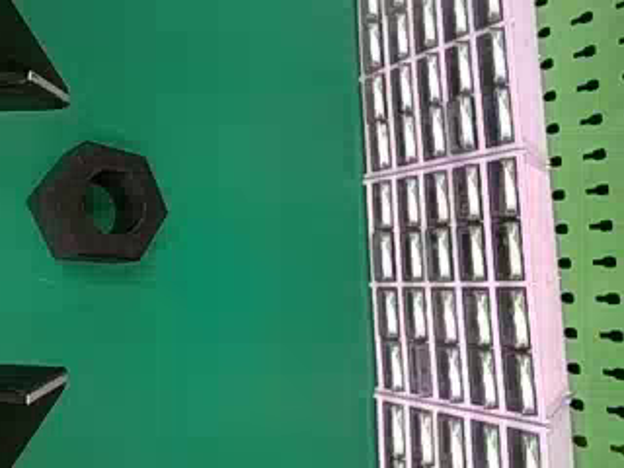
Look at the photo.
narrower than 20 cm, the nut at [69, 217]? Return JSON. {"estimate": true}
